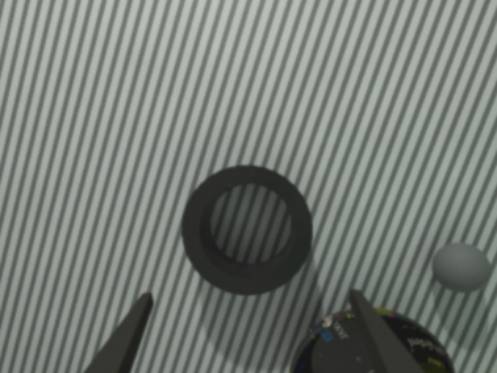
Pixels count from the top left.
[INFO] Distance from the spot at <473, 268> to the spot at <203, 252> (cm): 21.5
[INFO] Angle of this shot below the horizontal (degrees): 86
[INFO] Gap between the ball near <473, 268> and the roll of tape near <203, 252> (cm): 11.1
